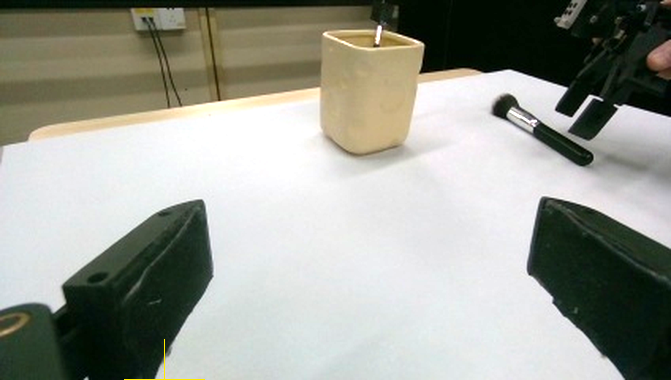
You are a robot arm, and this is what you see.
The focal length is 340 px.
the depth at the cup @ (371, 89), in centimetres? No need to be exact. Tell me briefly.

32 centimeters or so.

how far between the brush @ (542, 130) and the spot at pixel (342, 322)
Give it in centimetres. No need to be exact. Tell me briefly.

~36 centimeters

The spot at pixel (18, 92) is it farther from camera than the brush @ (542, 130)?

Yes.

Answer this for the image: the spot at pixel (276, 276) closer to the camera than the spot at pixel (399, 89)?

Yes.

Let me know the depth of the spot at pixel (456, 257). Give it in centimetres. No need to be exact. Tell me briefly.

The camera is 25 centimeters from the spot at pixel (456, 257).

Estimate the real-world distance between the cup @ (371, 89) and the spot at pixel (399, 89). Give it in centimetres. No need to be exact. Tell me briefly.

About 3 centimeters.

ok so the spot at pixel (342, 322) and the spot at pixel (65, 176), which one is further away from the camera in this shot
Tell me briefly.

The spot at pixel (65, 176) is deeper.

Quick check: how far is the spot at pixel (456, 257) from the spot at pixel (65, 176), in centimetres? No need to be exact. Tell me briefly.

Just about 34 centimeters.

